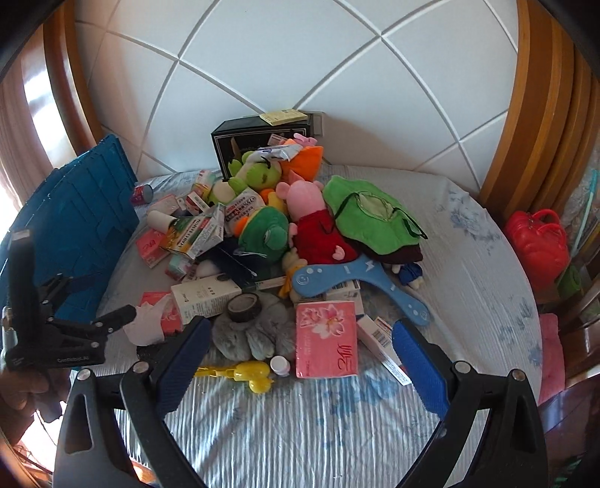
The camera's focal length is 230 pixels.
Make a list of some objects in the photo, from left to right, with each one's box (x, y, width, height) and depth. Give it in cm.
1. pink tissue pack: [136, 229, 33, 39]; 46.9 cm
2. pink tissue pack: [140, 292, 43, 43]; 35.2 cm
3. yellow plastic toy: [195, 361, 78, 33]; 30.8 cm
4. green frog plush toy: [207, 151, 75, 55]; 46.4 cm
5. black box: [212, 114, 101, 67]; 54.7 cm
6. gray plush toy: [212, 292, 84, 70]; 32.7 cm
7. black tape roll: [226, 293, 36, 29]; 33.5 cm
8. small white bottle: [270, 355, 20, 22]; 30.7 cm
9. red pig plush toy: [276, 171, 82, 94]; 40.1 cm
10. blue plastic toy: [292, 255, 138, 71]; 36.3 cm
11. pink tissue pack: [296, 301, 62, 77]; 31.0 cm
12. green cloth bag: [322, 176, 105, 79]; 42.5 cm

